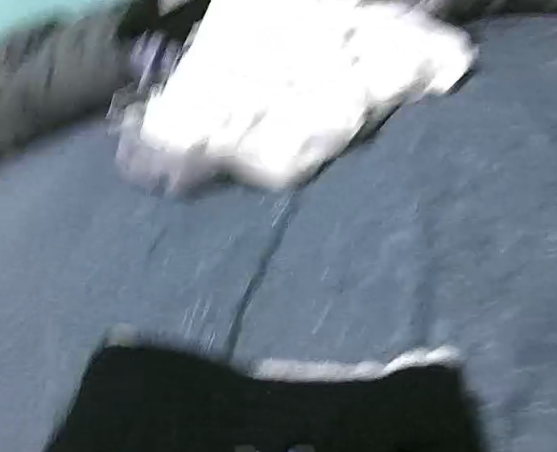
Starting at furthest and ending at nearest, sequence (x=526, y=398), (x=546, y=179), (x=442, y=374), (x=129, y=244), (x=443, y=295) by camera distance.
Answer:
(x=129, y=244) > (x=546, y=179) > (x=443, y=295) > (x=526, y=398) > (x=442, y=374)

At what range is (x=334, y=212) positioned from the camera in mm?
364

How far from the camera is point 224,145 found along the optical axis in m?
0.441

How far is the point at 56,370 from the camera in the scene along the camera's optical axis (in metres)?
0.318

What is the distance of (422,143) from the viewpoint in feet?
1.345

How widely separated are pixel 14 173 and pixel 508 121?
78.1 centimetres

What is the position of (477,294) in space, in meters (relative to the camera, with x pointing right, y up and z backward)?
(0.109, -0.034, -0.252)

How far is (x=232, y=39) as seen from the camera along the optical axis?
1.824ft

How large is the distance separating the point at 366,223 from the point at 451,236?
63 millimetres

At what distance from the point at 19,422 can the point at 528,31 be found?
2.258 feet

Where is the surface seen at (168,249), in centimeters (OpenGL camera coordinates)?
(-9.0, -1.8, -39.8)

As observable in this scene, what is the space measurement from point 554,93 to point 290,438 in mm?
429

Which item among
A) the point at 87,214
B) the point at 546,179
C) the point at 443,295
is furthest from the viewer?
the point at 87,214

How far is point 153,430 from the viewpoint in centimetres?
18.0

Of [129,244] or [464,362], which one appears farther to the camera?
[129,244]

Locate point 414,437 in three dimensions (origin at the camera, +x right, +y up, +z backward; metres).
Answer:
(0.044, -0.066, -0.142)

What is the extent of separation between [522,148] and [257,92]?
9.84 inches

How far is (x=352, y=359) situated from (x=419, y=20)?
435 millimetres

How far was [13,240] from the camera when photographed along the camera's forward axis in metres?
0.549

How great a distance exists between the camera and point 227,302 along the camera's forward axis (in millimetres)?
314

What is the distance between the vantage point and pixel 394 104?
19.04 inches

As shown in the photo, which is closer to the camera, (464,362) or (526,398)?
(526,398)

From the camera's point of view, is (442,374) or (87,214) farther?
(87,214)
